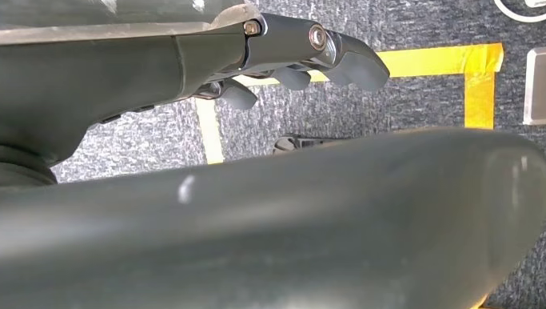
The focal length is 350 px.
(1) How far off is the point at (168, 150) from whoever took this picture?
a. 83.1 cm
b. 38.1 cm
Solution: a
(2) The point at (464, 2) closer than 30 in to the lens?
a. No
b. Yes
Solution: b
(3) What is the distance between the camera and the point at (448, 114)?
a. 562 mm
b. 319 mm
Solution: a
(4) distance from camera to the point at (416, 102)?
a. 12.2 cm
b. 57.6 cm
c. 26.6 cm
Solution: b
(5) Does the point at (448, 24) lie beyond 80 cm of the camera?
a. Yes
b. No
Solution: b
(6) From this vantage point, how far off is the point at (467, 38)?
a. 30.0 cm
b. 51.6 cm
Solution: b
